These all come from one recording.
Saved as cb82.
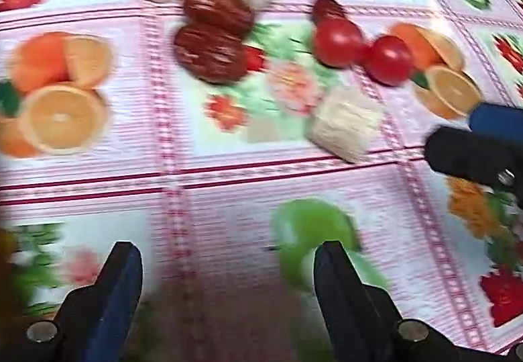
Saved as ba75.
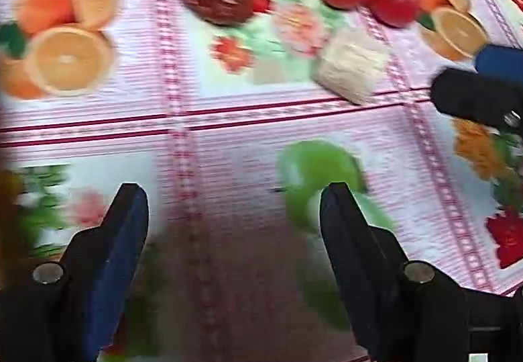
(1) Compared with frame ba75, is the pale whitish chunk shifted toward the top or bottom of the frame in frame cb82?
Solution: Bottom
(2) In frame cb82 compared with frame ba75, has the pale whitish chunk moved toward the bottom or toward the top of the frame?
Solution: Toward the bottom
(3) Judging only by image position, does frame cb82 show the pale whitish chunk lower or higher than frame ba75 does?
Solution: Lower
